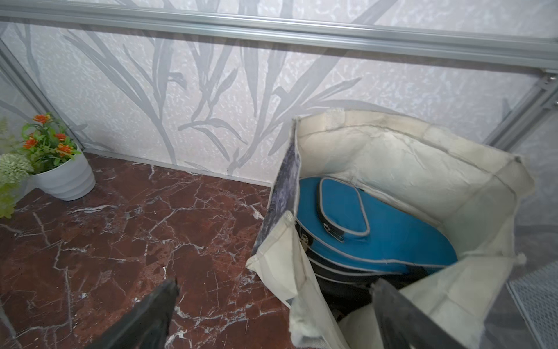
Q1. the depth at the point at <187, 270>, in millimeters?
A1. 439 mm or so.

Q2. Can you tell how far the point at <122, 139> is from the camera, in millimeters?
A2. I'd say 666 mm.

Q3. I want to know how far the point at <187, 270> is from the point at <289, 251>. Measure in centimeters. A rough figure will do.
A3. About 34 cm, straight-line.

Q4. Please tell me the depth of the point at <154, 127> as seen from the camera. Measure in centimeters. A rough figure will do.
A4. 60 cm from the camera.

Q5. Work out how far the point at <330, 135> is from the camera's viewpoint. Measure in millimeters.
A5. Around 340 mm.

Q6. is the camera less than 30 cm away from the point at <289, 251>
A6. Yes.

